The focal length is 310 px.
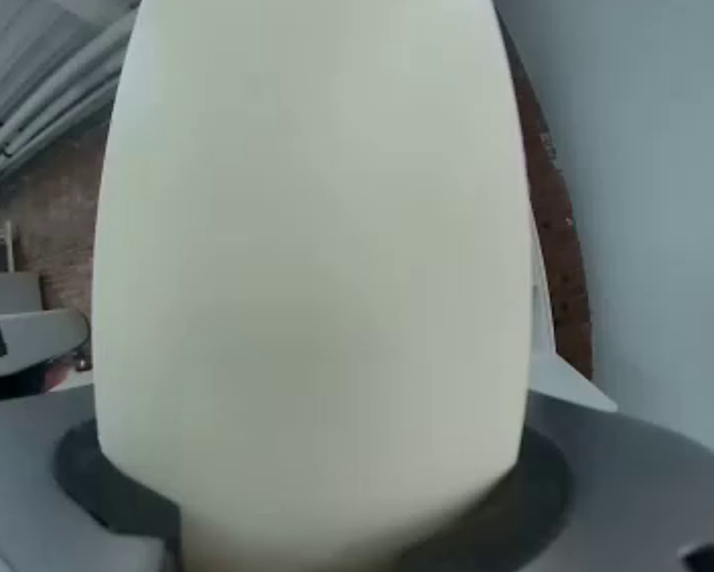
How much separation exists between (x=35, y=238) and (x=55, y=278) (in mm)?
480

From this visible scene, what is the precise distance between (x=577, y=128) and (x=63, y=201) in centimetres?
311.8

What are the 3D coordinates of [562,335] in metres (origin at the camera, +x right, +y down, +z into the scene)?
(0.888, 0.250, 1.269)

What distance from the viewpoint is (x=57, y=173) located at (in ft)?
5.222

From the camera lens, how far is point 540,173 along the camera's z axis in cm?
117.8

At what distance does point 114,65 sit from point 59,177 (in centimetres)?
112.3

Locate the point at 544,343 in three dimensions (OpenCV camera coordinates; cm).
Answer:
(62.5, 21.5, 99.7)

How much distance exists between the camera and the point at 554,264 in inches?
48.61

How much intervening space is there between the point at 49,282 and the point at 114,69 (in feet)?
5.735

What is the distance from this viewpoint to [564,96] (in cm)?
95.1

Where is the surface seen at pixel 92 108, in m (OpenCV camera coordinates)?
(-1.846, -1.137, 1.404)

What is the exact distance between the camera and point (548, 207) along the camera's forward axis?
1199 mm

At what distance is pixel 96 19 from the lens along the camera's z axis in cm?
87.0

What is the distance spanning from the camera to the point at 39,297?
172.5 cm

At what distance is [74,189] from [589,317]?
3147mm

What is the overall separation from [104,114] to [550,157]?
2.680m

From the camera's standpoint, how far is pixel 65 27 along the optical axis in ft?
3.002

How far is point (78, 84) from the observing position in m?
1.127
